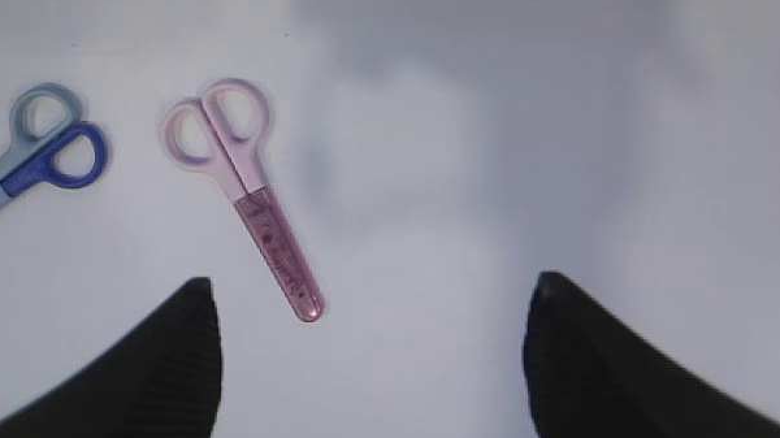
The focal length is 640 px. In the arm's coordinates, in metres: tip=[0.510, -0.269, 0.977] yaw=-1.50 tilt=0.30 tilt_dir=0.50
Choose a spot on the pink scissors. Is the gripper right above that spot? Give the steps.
Pink scissors: pixel (250, 212)
Going straight down, the gripper lands at: (412, 152)
Gap right in the picture ≈ -0.078 m
Gap up in the picture ≈ -0.030 m
Picture right, in the arm's axes = (cos(yaw), sin(yaw)) = (cos(-1.50), sin(-1.50)) = (0.071, -0.997)
Picture up, in the arm's axes = (-sin(yaw), cos(yaw)) = (0.997, 0.071)
Move = gap right × picture right + gap up × picture up = -0.078 × (0.071, -0.997) + (-0.030) × (0.997, 0.071) = (-0.035, 0.076) m
New position = tip + move = (0.510, -0.269) + (-0.035, 0.076) = (0.475, -0.193) m
Distance to move = √((-0.035)² + 0.076²) = 0.084 m
Lined up (within 0.02 m)? 0.084 ≥ 0.02, so no
